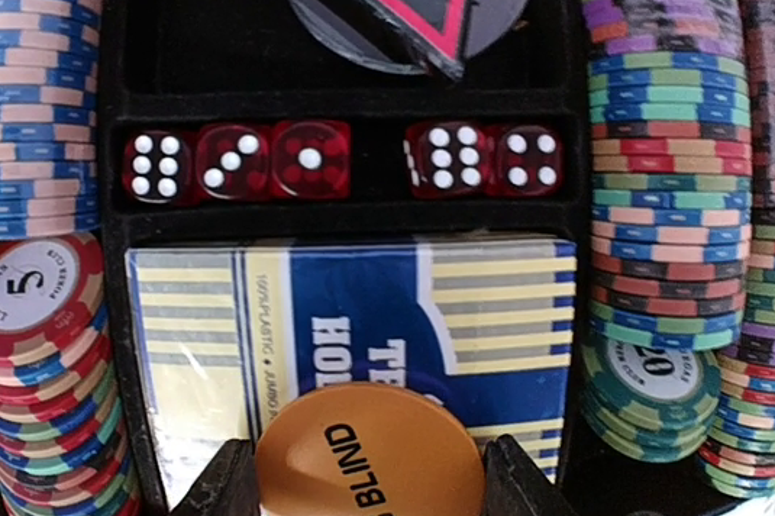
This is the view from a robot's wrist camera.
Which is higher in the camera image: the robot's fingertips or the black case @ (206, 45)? the black case @ (206, 45)
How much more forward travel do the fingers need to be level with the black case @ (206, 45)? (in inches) 2.1
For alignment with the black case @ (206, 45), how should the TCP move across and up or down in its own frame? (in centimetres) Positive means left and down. 3.9, -7.6
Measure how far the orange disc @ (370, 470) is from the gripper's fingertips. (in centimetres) 0.7
